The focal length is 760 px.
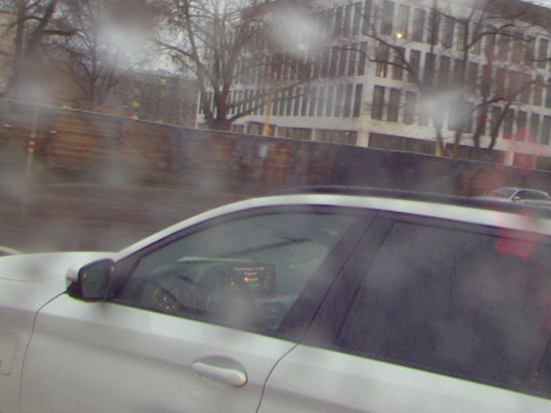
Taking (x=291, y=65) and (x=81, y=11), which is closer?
(x=81, y=11)

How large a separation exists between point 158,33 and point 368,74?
20.7 metres

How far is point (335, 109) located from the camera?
2935 inches

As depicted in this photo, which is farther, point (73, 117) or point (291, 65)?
point (291, 65)

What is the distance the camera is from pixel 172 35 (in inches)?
2125

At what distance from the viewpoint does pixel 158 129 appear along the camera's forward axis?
1121 inches

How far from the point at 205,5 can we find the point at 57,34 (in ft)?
84.7

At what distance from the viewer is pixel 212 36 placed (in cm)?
5566

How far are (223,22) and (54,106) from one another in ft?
126

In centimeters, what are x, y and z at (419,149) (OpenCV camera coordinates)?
(733, -280, 3836)

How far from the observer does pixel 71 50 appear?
2722 centimetres

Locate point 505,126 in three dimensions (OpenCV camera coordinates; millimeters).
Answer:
(13881, -4631, 44954)

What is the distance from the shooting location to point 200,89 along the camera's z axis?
6227cm

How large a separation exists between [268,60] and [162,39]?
31215 mm

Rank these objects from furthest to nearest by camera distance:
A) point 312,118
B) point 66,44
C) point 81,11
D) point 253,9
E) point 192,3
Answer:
point 312,118 → point 253,9 → point 192,3 → point 81,11 → point 66,44

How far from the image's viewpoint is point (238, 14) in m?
51.6

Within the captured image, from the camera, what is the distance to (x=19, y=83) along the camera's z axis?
2680 cm

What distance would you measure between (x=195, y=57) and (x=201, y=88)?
260 centimetres

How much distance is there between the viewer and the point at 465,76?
36846mm

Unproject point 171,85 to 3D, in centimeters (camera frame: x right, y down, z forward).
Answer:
(-918, -1044, 6830)

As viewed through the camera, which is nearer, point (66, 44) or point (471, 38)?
point (66, 44)

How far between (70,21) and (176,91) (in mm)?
42044

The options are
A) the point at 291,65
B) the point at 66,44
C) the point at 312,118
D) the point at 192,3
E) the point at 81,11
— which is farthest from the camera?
the point at 312,118
